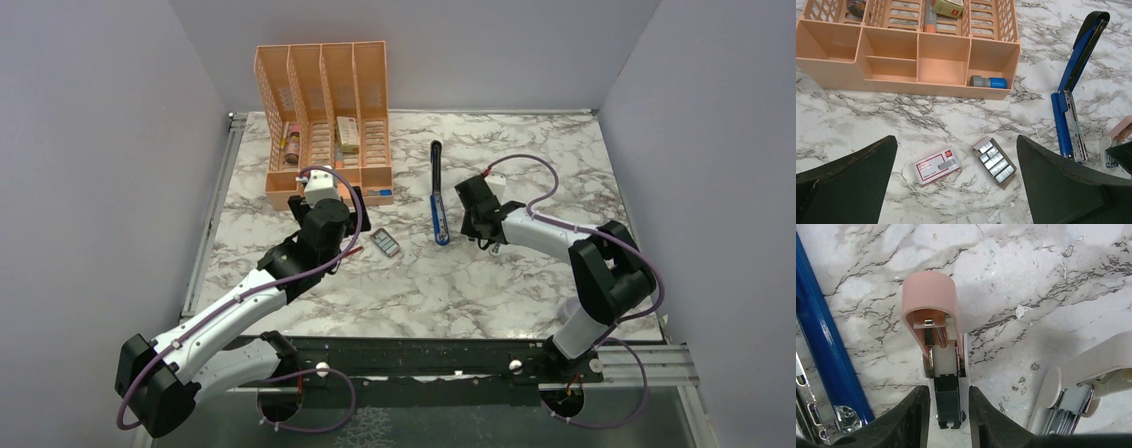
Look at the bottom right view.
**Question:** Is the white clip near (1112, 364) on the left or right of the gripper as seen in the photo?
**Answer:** right

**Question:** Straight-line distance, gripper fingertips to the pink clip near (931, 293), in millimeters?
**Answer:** 71 millimeters

